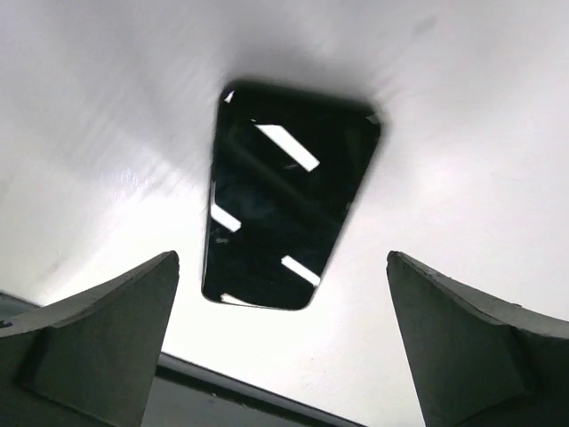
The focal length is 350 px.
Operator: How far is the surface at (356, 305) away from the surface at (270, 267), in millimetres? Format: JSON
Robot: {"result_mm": 78}
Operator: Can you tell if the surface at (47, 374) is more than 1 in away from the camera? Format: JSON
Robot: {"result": true}
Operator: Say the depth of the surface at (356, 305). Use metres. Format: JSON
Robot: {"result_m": 0.248}
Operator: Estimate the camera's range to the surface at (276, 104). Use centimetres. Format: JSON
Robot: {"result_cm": 14.3}
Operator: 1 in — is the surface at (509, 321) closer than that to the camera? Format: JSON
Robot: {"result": false}
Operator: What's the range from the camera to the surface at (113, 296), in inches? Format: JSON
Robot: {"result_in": 3.7}
